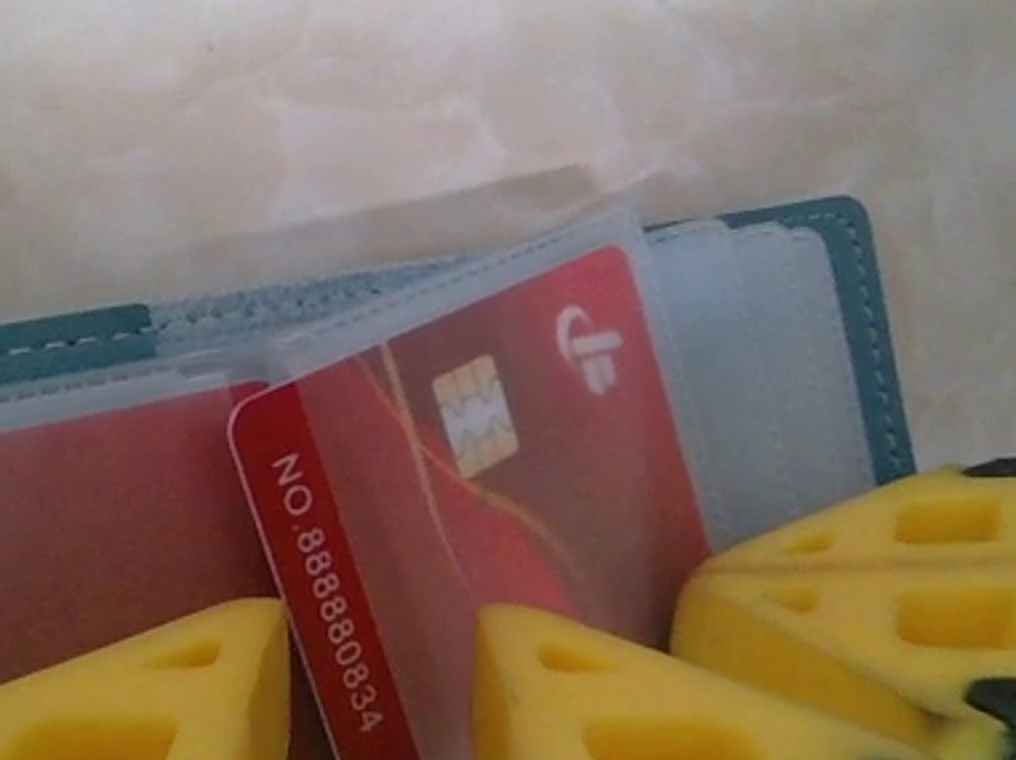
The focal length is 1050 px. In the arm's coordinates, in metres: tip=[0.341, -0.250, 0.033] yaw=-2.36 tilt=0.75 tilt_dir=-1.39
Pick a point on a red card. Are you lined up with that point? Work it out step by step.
Red card: at (337, 612)
Spot straight below the gripper: (360, 647)
Offset right in the picture: about -0.002 m
Offset up in the picture: about 0.004 m
Picture right, in the arm's axes = (cos(yaw), sin(yaw)) = (cos(-2.36), sin(-2.36)) = (-0.710, -0.704)
Picture up, in the arm's axes = (-sin(yaw), cos(yaw)) = (0.704, -0.710)
Move = offset right * picture right + offset up * picture up = -0.002 * (-0.710, -0.704) + 0.004 * (0.704, -0.710) = (0.004, -0.001) m
New position = tip + move = (0.341, -0.250) + (0.004, -0.001) = (0.345, -0.251) m
Distance to move = sqrt(0.004^2 + (-0.001)^2) = 0.004 m
Lined up (within 0.02 m)? 0.004 < 0.02, so yes
